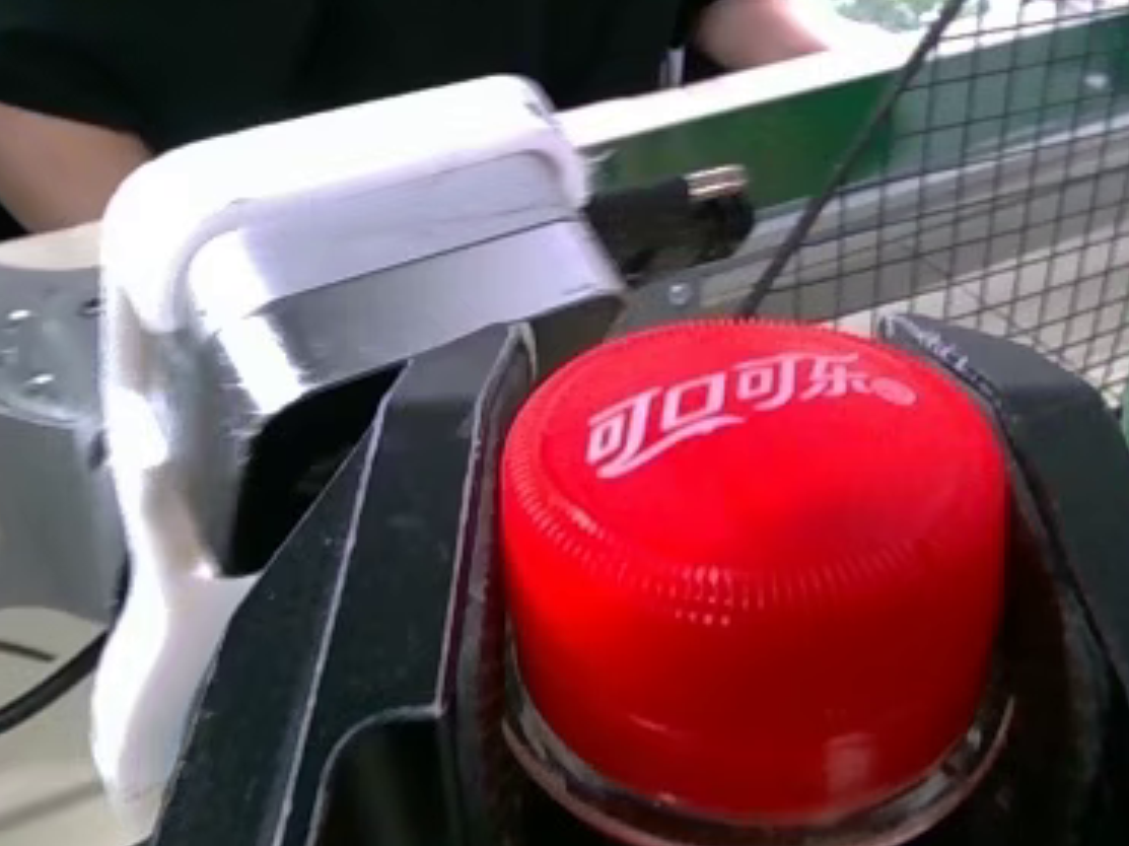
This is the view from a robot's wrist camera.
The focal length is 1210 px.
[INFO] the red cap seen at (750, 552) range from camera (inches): 2.5
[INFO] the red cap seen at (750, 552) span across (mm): 28
